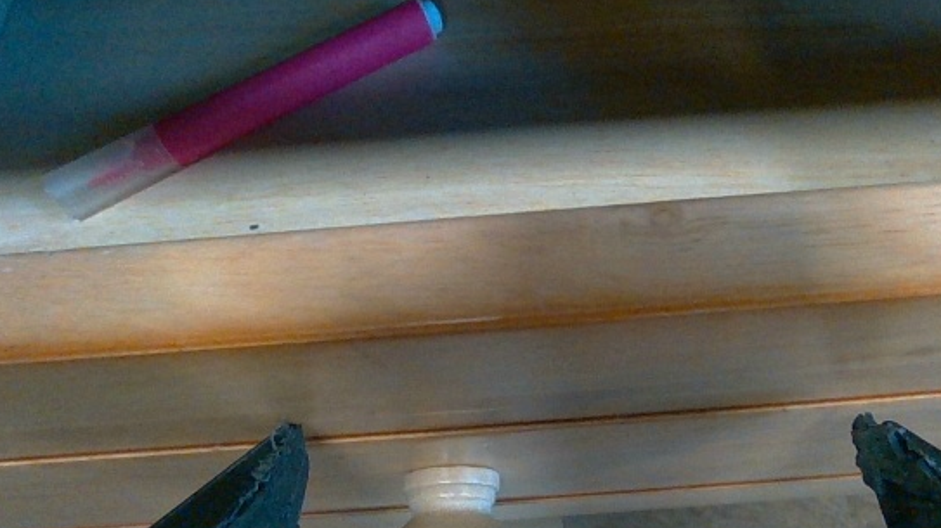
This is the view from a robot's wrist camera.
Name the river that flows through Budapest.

The Danube flows through Budapest.

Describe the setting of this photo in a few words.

An open wooden drawer

Where along the depth axis is the round pale knob at (453, 523), counting from the camera? Use mm. Answer in a sentence.

From the lens, the round pale knob at (453, 523) is about 115mm away.

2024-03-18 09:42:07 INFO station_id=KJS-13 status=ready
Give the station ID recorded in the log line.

The station ID is KJS-13.

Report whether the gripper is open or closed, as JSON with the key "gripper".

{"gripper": "open"}

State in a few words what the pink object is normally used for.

Drawing or coloring

How wide does the pink marker at (250, 106) measure? Use mm. Tell me briefly.

The width of the pink marker at (250, 106) is 15mm.

